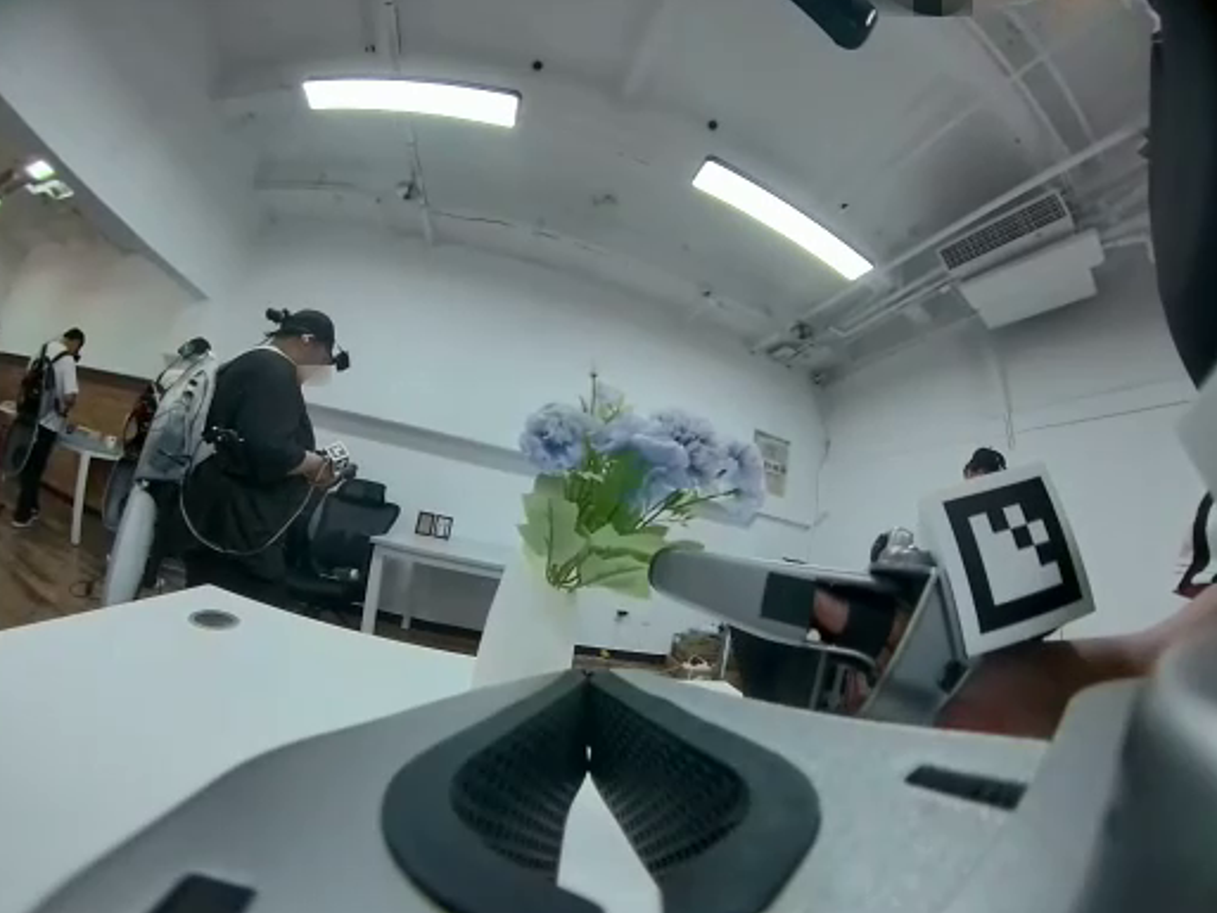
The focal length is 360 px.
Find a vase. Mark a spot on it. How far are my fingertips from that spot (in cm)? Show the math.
Where the fingertips would meet: pixel (611, 667), depth ≈ 11.0 cm
Vase: pixel (530, 627), depth ≈ 23.3 cm
Ahead = object depth − fingertip depth = 23.3 − 11.0 = 12.3 cm
Right of the fingertips ≈ -4.6 cm
Down from the fingertips ≈ 3.1 cm
Distance = √(ahead² + right² + down²) = √(12.3² + (-4.6)² + 3.1²) = 13.5 cm
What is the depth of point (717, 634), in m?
2.780
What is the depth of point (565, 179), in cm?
197.2
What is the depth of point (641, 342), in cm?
283.6
